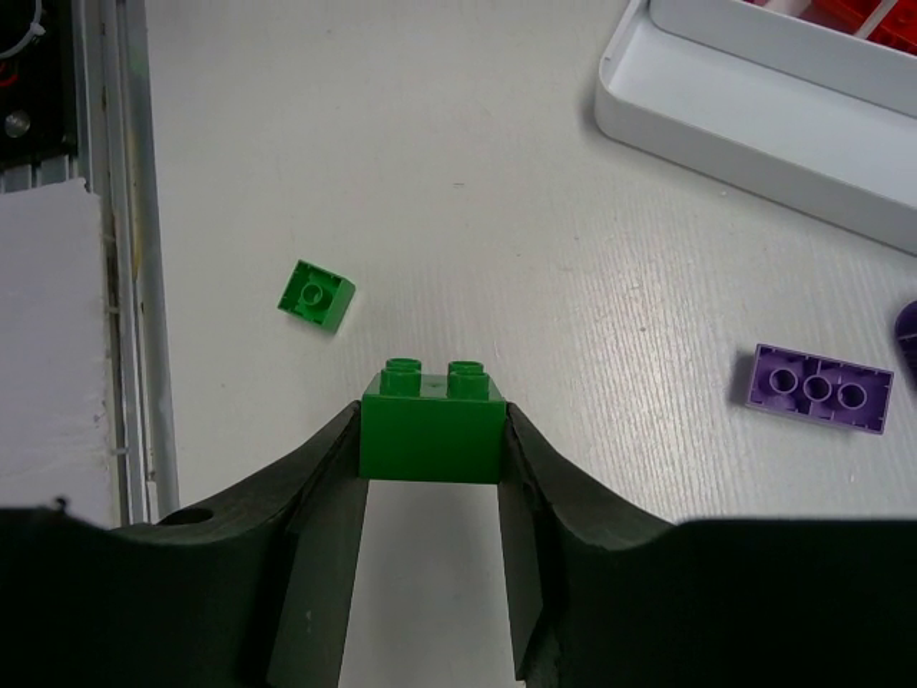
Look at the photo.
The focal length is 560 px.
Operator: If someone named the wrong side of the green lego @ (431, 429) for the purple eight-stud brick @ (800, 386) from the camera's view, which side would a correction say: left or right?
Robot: right
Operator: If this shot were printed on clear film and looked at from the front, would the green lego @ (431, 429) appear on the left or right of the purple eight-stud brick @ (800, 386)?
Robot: left
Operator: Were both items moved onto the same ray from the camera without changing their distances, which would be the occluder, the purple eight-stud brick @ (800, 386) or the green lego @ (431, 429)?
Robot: the green lego
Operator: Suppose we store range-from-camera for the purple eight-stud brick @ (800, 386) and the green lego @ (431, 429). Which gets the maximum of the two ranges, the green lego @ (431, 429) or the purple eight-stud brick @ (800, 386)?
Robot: the purple eight-stud brick
